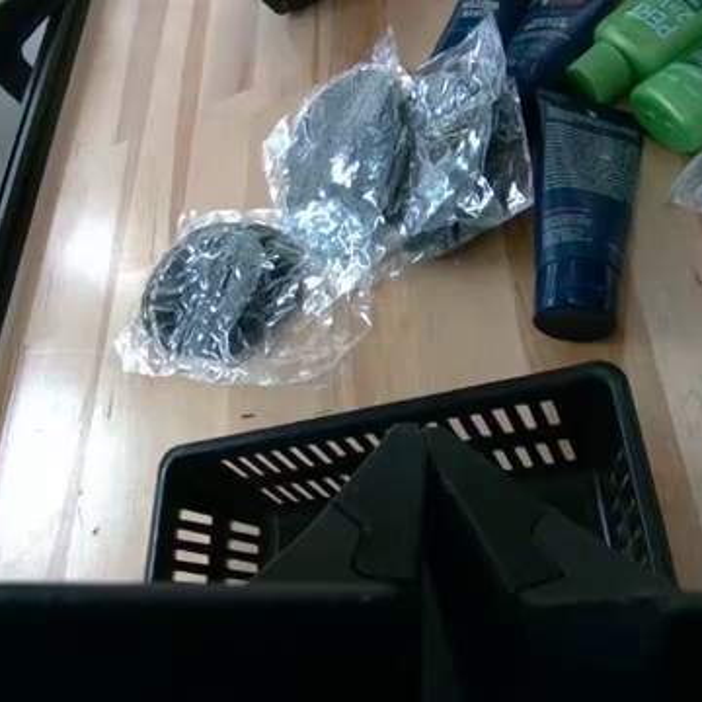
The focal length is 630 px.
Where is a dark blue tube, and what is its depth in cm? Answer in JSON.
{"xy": [589, 135], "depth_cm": 23.8}
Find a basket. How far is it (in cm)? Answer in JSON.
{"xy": [248, 484], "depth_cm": 23.3}
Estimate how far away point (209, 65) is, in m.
0.424
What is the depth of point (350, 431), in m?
0.196
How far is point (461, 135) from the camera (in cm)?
25.0
